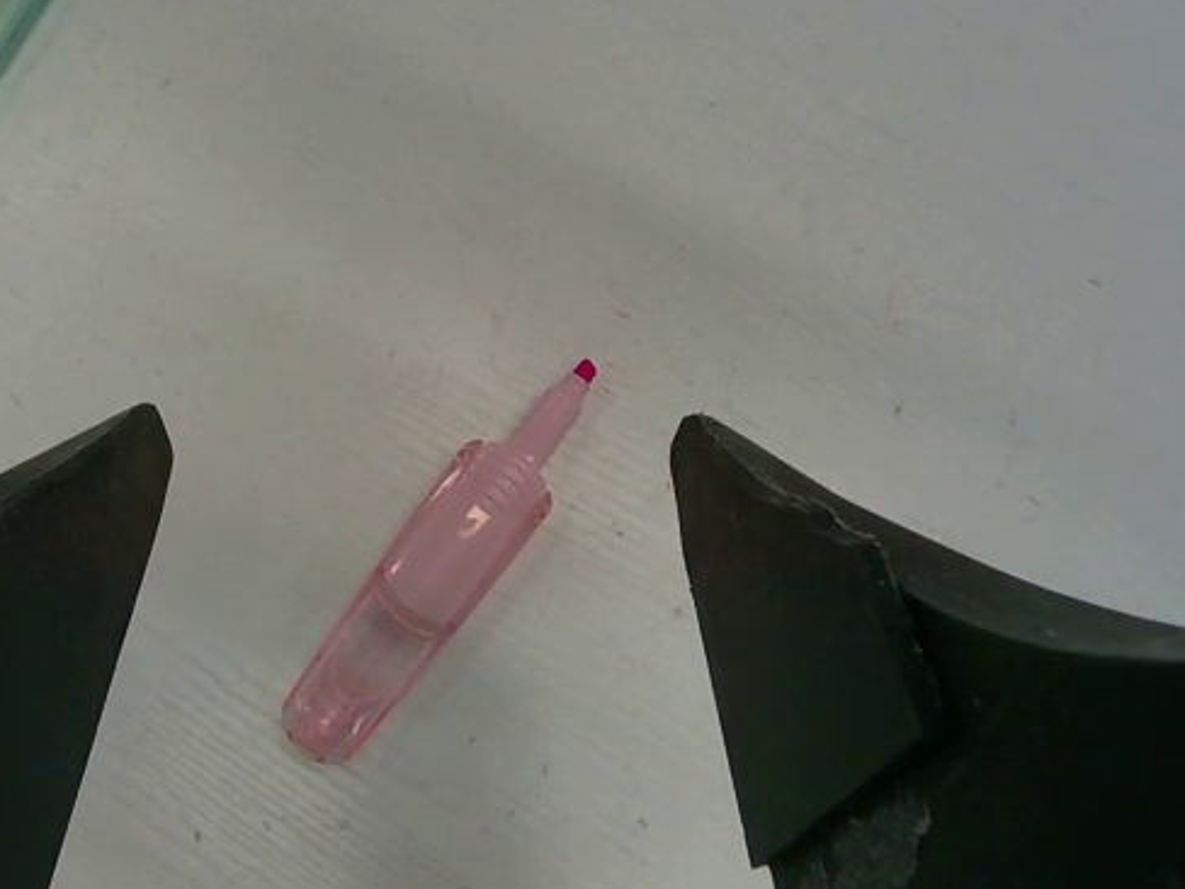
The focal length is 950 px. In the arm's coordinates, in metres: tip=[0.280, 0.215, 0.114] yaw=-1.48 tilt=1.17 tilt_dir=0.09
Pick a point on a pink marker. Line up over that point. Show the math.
Pink marker: pixel (435, 572)
Where the gripper would land: (428, 499)
Offset right in the image ≈ 0.002 m
Offset up in the image ≈ -0.017 m
Image right, in the arm's axes = (cos(yaw), sin(yaw)) = (cos(-1.48), sin(-1.48)) = (0.091, -0.996)
Image up, in the arm's axes = (-sin(yaw), cos(yaw)) = (0.996, 0.091)
Move = offset right · image right + offset up · image up = 0.002 · (0.091, -0.996) + (-0.017) · (0.996, 0.091) = (-0.017, -0.004) m
New position = tip + move = (0.280, 0.215) + (-0.017, -0.004) = (0.263, 0.211) m
Length of the move = √((-0.017)² + (-0.004)²) = 0.017 m
Lined up before the move (within 0.02 m)? 0.017 < 0.02, so yes
